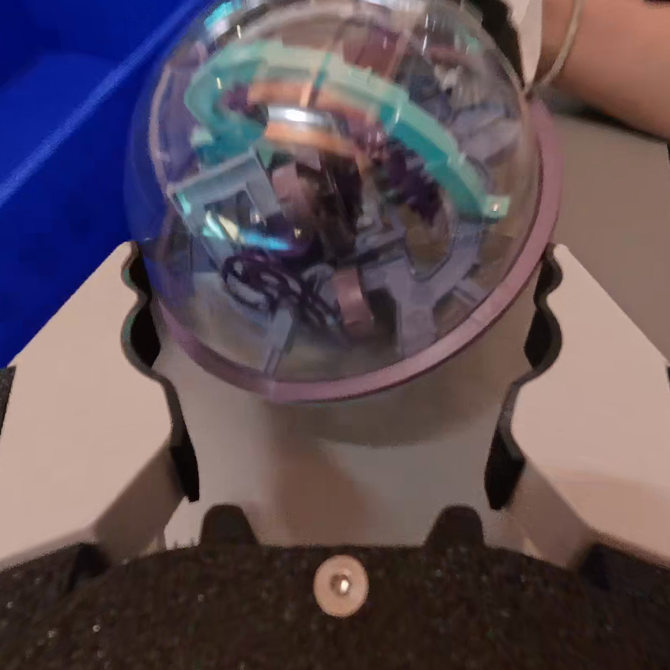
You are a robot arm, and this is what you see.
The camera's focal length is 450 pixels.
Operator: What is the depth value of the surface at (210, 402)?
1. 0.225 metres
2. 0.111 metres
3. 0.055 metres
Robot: 1
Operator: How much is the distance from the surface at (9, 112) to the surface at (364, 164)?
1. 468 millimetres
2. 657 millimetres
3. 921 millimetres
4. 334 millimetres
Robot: 4
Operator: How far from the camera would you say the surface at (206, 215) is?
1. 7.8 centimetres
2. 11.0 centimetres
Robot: 2
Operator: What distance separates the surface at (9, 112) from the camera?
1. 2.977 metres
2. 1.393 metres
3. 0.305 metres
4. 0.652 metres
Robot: 3
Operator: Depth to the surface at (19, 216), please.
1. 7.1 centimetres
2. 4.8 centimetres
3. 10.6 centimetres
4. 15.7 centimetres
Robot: 4
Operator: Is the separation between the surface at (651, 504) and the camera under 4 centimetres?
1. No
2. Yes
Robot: 1
